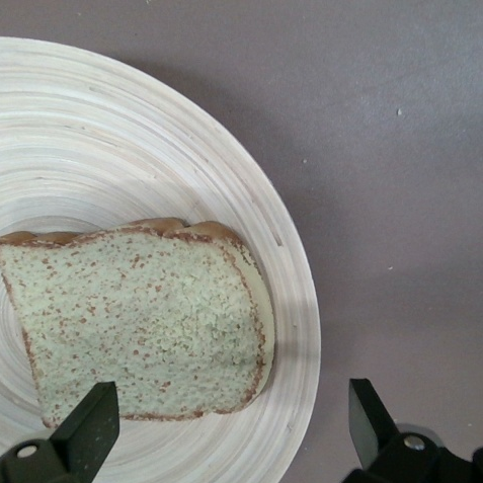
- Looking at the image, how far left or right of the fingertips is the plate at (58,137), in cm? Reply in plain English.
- To be in line with the plate, the fingertips should slide 9.2 cm to the left.
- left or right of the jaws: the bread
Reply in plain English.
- To center on the bread, the arm must translate left.
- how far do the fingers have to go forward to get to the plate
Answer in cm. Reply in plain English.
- The gripper's remaining advance to be level with the plate is 4.9 cm.
